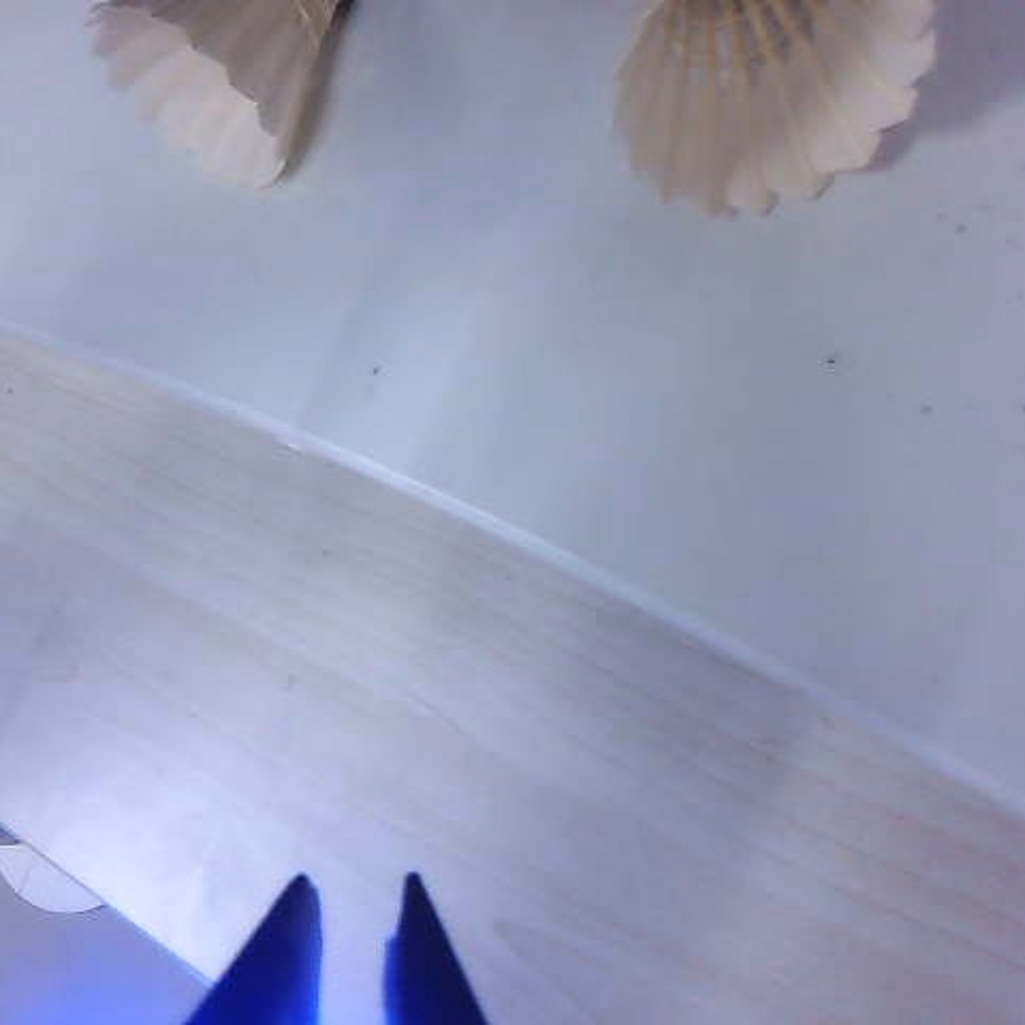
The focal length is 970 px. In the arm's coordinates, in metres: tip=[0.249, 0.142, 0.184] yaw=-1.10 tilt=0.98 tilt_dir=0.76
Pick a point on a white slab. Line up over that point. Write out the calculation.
White slab: pixel (613, 364)
Going straight down, the gripper lands at: (688, 892)
Error right in the image ≈ 0.003 m
Error up in the image ≈ 0.114 m
Image right, in the arm's axes = (cos(yaw), sin(yaw)) = (cos(-1.10), sin(-1.10)) = (0.454, -0.891)
Image up, in the arm's axes = (-sin(yaw), cos(yaw)) = (0.891, 0.454)
Move = error right · image right + error up · image up = 0.003 · (0.454, -0.891) + 0.114 · (0.891, 0.454) = (0.103, 0.049) m
New position = tip + move = (0.249, 0.142) + (0.103, 0.049) = (0.352, 0.191) m
Distance to move = √(0.103² + 0.049²) = 0.114 m
Lined up already (within 0.02 m)? 0.114 ≥ 0.02, so no
